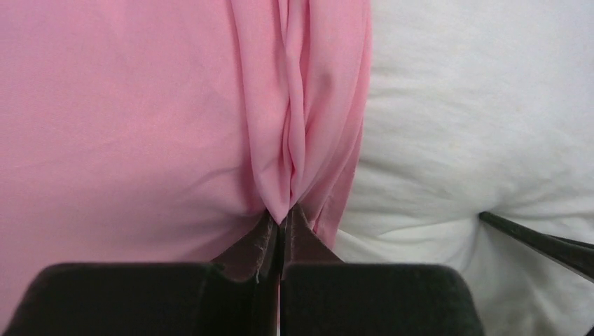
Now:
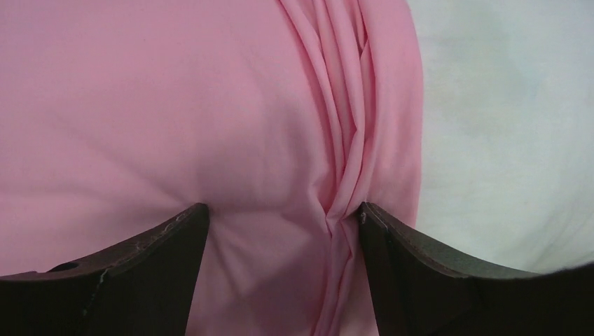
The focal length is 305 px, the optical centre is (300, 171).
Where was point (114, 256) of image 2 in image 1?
on the gripper
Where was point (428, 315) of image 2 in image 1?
on the gripper
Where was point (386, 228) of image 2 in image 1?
on the gripper
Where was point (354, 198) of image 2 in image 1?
moved
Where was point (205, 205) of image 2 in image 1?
moved
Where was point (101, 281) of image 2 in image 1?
on the gripper
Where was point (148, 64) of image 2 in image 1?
out of view
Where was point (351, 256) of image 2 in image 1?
moved
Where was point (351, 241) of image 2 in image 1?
moved
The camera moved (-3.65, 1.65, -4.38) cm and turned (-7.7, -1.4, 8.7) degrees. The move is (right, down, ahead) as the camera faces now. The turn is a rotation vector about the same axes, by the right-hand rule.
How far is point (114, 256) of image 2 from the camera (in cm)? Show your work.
In image 1: it moves with the camera, so can't triangulate
Depth by eye ≈ 8.2 cm
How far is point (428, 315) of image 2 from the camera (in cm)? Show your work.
In image 1: it moves with the camera, so can't triangulate
Depth by eye ≈ 7.3 cm
